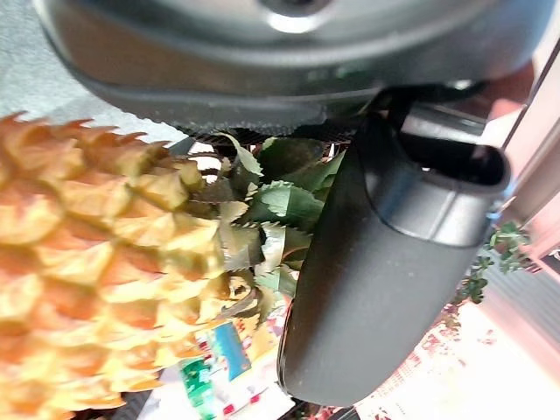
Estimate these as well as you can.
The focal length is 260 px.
**Need to know if point <374, 385> is further from the camera than point <110, 42>.**
Yes.

**Need to know if point <336, 220> is further from the camera than point <508, 45>.**
Yes.

**Point <358, 301> closer than 4 centimeters to the lens?**
No.

**Depth reading at point <314, 332> in cm?**
Around 8.0 centimeters.

**In the actual world, point <392, 362> is how far from point <336, 220> in cm?**
Around 4.8 centimeters.

**How far apart, point to point, are point <508, 45> and point <314, 332> in cm?**
Around 7.8 centimeters.

**Give me the depth of point <392, 362>. In cm, please.**
Around 7.9 centimeters.

**Point <374, 385> to point <358, 301>, how far in cm?**
Around 3.9 centimeters.

